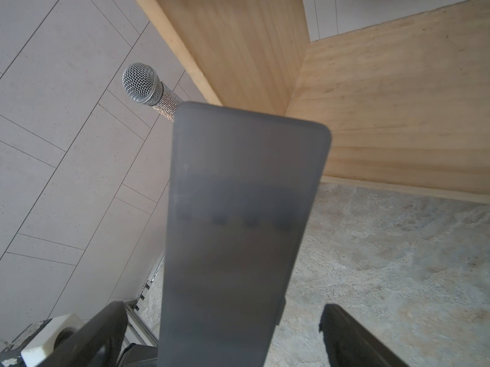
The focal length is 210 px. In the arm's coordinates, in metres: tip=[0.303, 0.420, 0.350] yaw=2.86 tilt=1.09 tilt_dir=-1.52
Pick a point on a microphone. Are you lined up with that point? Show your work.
Microphone: pixel (144, 87)
Going straight down, the gripper lands at: (254, 315)
Gap right in the image ≈ -0.129 m
Gap up in the image ≈ 0.260 m
Image right, in the arm's axes = (cos(yaw), sin(yaw)) = (cos(2.86), sin(2.86)) = (-0.961, 0.278)
Image up, in the arm's axes = (-sin(yaw), cos(yaw)) = (-0.278, -0.961)
Move = gap right · image right + gap up · image up = -0.129 · (-0.961, 0.278) + 0.260 · (-0.278, -0.961) = (0.052, -0.286) m
New position = tip + move = (0.303, 0.420) + (0.052, -0.286) = (0.355, 0.134) m
Distance to move = √(0.052² + (-0.286)²) = 0.291 m
Lined up (within 0.02 m)? 0.291 ≥ 0.02, so no
